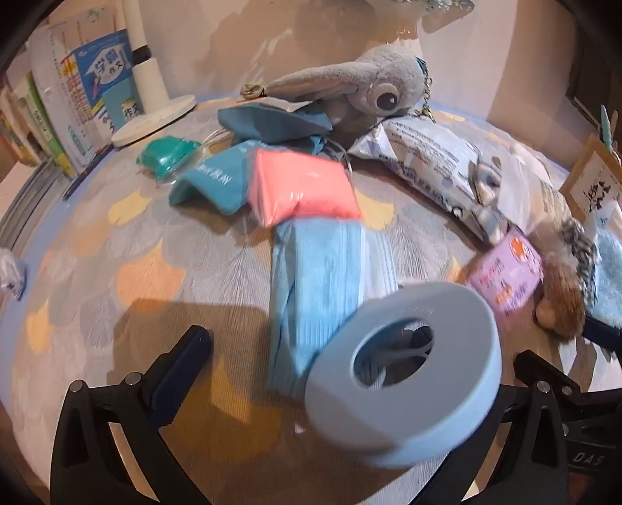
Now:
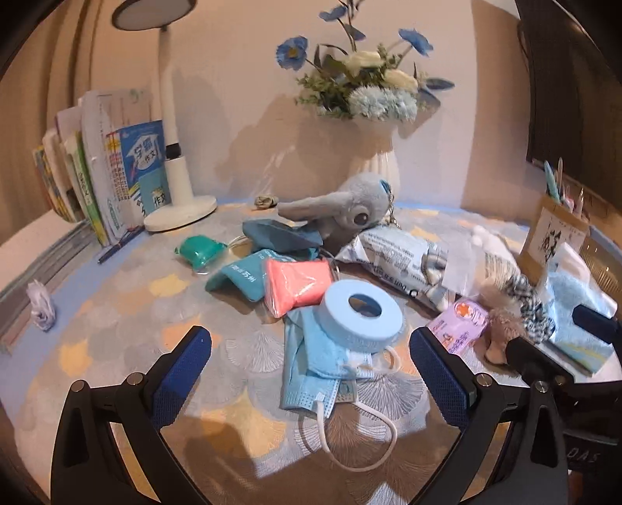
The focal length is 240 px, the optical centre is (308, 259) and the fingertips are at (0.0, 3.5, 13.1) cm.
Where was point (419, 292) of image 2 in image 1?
[465, 211]
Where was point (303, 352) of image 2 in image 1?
[294, 307]
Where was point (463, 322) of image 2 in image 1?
[520, 267]
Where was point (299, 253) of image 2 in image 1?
[297, 142]
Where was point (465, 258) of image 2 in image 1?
[518, 179]
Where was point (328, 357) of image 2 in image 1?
[328, 314]
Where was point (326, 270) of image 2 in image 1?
[336, 166]
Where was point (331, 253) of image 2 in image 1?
[342, 146]
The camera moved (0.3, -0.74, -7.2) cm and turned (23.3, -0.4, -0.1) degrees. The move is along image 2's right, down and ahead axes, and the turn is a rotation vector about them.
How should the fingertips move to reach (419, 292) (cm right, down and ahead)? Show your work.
Match in image 1: (465, 211)
Lens distortion: too large to triangulate
Estimated depth ≈ 21.0 cm
Right of the camera ≈ 10.6 cm
Down from the camera ≈ 3.1 cm
Offset = (right, down, depth) − fingertips = (10.6, 3.1, 21.0) − (0.0, 3.5, 13.1) = (10.6, -0.4, 7.9) cm
If I closed now, would that point be between the fingertips? no
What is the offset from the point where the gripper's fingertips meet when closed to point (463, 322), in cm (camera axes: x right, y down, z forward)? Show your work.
Match in image 1: (520, 267)
Lens distortion: too large to triangulate
Estimated depth ≈ 16.7 cm
Right of the camera ≈ 13.1 cm
Down from the camera ≈ 5.3 cm
Offset = (right, down, depth) − fingertips = (13.1, 5.3, 16.7) − (0.0, 3.5, 13.1) = (13.1, 1.8, 3.6) cm
If I closed now, would that point be between the fingertips? no
